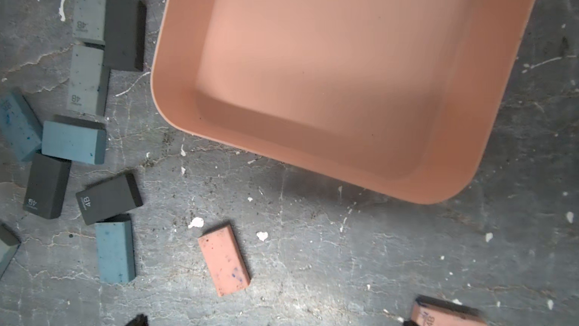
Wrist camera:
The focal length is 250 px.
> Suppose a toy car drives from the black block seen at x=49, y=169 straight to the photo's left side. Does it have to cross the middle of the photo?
no
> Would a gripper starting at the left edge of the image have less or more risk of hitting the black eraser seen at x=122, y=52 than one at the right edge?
more
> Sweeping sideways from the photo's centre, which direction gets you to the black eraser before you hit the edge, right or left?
left
